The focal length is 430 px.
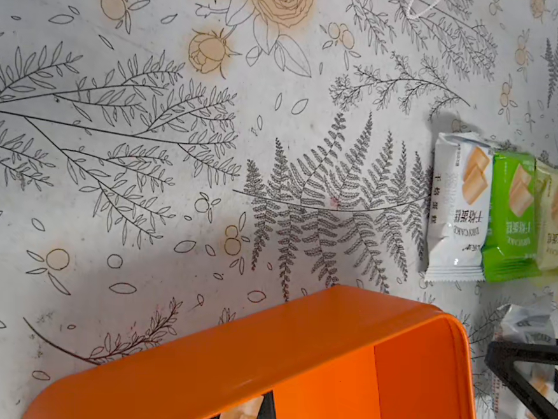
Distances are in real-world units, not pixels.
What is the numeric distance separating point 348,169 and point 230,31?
95mm

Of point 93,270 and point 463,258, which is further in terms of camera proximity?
point 463,258

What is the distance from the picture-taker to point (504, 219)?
30.8 centimetres

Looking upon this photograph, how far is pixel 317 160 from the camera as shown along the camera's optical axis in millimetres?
232

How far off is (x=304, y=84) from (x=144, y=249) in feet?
0.37

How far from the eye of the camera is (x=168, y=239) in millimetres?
182

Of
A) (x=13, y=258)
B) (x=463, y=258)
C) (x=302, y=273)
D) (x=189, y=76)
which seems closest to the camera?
(x=13, y=258)

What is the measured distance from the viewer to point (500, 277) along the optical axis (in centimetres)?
31.5

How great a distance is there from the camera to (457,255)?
0.947 feet

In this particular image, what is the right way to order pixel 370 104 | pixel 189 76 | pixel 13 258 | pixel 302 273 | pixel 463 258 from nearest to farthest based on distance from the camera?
1. pixel 13 258
2. pixel 189 76
3. pixel 302 273
4. pixel 370 104
5. pixel 463 258

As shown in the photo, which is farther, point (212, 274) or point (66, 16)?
point (212, 274)

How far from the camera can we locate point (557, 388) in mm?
314

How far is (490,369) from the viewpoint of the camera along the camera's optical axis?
30.5 cm

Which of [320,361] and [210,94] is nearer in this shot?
[320,361]

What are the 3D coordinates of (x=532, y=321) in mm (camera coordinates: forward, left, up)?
(324, -165, -70)

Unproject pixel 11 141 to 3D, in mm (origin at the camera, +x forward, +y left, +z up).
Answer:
(143, 98, 24)

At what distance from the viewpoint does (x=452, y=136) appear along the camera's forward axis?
0.918 ft

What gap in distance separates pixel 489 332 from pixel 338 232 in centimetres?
15.8

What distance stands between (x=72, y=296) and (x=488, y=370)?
291 millimetres

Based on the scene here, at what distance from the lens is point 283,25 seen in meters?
0.22

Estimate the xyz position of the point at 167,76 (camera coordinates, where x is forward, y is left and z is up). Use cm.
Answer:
(18.0, 4.9, 5.4)

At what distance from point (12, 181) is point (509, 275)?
0.31m

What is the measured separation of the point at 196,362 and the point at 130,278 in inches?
1.65
